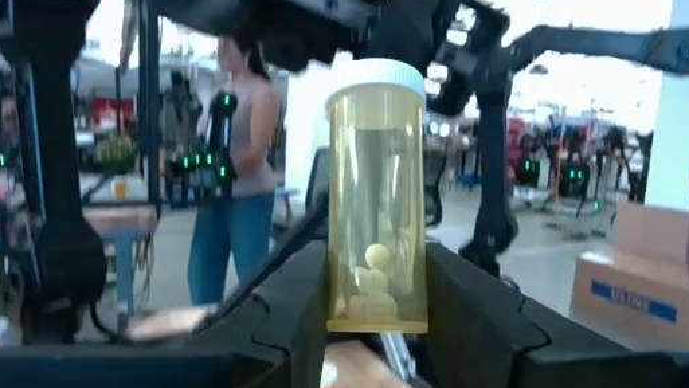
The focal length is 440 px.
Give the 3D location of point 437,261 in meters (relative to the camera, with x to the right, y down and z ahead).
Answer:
(0.020, 0.014, 0.094)

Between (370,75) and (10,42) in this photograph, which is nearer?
(370,75)

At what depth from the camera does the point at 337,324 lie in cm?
9.8

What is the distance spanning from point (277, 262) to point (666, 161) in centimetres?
335.2

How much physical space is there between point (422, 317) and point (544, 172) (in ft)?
17.972

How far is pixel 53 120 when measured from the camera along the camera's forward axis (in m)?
0.430

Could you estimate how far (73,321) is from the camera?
17.86 inches

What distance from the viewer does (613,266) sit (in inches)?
101.33

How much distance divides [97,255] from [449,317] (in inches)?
19.23

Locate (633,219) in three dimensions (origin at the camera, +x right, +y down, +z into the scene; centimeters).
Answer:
(191.4, 16.9, 287.6)

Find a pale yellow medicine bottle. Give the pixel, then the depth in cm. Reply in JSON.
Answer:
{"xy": [376, 198], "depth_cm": 10.2}

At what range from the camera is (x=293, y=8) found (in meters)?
0.201

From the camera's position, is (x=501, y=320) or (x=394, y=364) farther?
(x=394, y=364)

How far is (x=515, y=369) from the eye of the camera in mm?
62

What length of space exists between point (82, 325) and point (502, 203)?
1.909ft

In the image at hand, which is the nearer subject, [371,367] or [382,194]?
[382,194]

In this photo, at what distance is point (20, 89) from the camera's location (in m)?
0.421

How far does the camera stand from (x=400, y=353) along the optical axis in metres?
0.530
